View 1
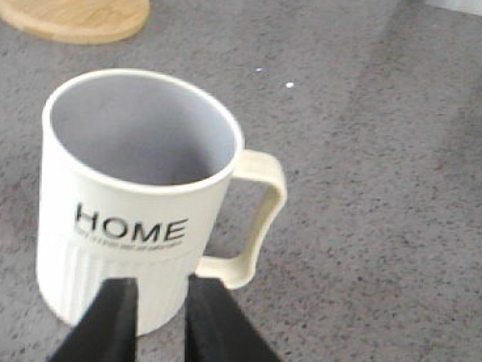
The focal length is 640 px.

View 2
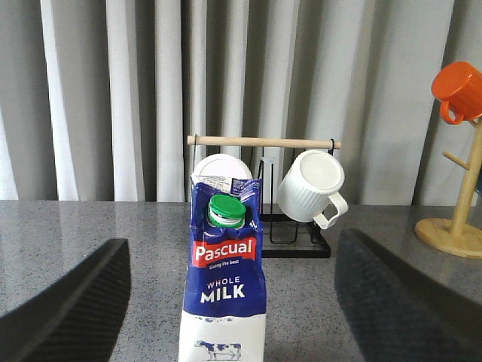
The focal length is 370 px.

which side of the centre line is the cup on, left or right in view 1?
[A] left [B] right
A
